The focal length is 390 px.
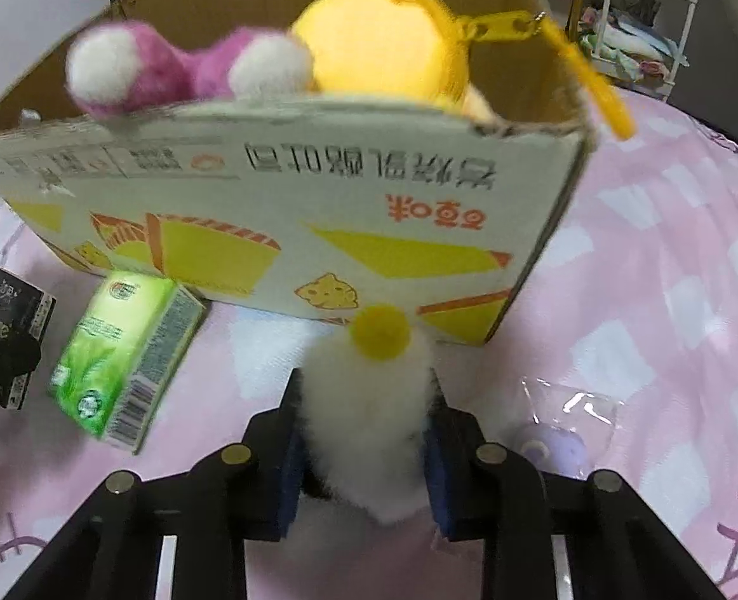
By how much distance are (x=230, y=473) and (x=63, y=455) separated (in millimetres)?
147

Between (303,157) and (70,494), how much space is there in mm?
183

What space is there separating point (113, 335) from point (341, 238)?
107 mm

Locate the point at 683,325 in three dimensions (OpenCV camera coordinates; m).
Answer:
(0.160, 0.015, 0.151)

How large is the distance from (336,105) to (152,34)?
0.171ft

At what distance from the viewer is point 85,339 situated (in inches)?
5.49

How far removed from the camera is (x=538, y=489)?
6.4 centimetres

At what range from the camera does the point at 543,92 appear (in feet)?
0.318

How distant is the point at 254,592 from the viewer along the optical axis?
0.369 ft

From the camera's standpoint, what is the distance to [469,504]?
0.218ft

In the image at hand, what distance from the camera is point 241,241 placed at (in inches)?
4.74

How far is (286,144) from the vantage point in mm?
80

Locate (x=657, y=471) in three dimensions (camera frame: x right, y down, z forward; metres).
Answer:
(0.121, 0.074, 0.120)

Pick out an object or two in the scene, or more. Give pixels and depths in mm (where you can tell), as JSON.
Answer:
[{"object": "pink plush", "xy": [136, 67], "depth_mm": 65}, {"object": "yellow plush", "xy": [390, 42], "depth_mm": 93}, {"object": "white fluffy plush", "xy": [366, 417], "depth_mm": 100}, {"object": "black pack", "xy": [15, 313]}, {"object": "box", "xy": [302, 213], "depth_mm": 102}, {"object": "yellow pom-pom", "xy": [382, 332], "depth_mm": 103}]

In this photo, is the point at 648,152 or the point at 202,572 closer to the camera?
the point at 202,572

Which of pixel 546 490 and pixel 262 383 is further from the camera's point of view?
pixel 262 383

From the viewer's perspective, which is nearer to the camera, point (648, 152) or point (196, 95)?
point (196, 95)

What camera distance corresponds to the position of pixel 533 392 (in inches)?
5.74
